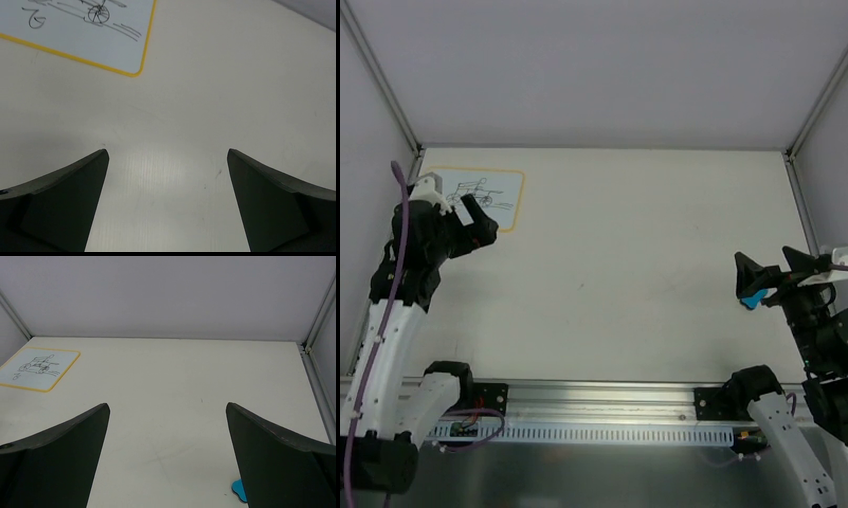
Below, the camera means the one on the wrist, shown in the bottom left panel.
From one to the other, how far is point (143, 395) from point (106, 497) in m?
0.278

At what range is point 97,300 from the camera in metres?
0.765

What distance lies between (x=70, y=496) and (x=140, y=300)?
72.0 centimetres

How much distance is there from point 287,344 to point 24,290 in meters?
1.007

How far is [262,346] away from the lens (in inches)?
27.78

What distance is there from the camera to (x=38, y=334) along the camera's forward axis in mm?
969

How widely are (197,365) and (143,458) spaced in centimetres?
34.0

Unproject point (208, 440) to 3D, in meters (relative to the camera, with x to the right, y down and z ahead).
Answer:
(0.100, 0.138, 0.484)

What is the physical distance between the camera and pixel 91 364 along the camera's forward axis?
0.751 meters

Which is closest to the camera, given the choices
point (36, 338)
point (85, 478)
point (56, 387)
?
point (85, 478)

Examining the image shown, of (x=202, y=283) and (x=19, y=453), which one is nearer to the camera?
(x=19, y=453)

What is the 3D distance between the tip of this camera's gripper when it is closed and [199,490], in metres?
0.339

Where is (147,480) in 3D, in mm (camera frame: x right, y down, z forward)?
(-43, 216, 444)

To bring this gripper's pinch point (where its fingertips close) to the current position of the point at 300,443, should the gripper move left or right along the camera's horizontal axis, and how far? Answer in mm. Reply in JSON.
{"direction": "right", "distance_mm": 52}

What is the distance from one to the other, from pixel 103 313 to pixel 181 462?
2.068ft

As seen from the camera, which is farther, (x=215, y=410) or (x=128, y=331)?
(x=128, y=331)

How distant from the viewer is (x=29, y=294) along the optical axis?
815 millimetres

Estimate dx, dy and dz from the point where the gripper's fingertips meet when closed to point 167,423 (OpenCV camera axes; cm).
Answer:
(0.3, 9.1, 38.4)

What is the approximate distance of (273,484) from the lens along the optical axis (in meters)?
0.085

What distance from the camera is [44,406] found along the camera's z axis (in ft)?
2.078

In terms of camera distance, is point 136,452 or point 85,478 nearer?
point 85,478

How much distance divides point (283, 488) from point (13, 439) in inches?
26.83

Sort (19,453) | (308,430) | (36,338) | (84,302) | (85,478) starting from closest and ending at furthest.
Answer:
(19,453), (85,478), (308,430), (84,302), (36,338)

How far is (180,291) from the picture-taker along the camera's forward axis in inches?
26.52

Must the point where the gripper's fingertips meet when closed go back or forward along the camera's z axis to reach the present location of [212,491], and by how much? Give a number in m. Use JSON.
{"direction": "forward", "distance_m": 0.257}

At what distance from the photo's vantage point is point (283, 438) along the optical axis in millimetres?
84

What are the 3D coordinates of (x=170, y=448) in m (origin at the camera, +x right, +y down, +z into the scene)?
(0.008, 0.159, 0.485)
